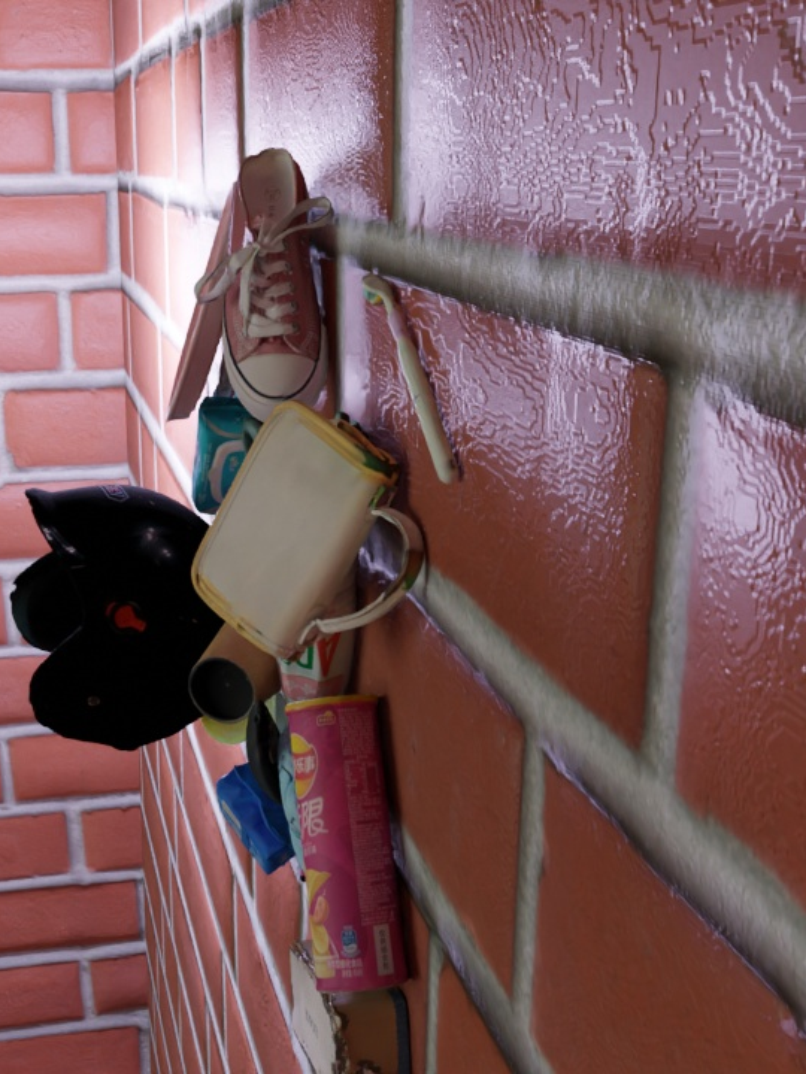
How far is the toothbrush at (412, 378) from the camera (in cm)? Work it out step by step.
Edge pixels: (371, 272), (455, 480)
Actual size across the line of sight ≈ 14.3 cm
Apparent size = √((455 − 371)² + (480 − 272)²) = 224 px
Focal length ≈ 1370 px
Distance = focal length × actual size / apparent size = 1370 × 14.3 / 224 = 87.5 cm
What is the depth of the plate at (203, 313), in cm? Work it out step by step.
Edge pixels: (234, 184), (178, 420)
Actual size across the line of sight ≈ 22.5 cm
Apparent size = √((234 − 178)² + (420 − 184)²) = 243 px
Distance = focal length × actual size / apparent size = 1370 × 22.5 / 243 = 126.9 cm
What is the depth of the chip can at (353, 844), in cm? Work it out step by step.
Edge pixels: (329, 697), (362, 991)
Actual size across the line of sight ≈ 22.0 cm
Apparent size = √((362 − 329)² + (991 − 697)²) = 296 px
Distance = focal length × actual size / apparent size = 1370 × 22.0 / 296 = 101.8 cm
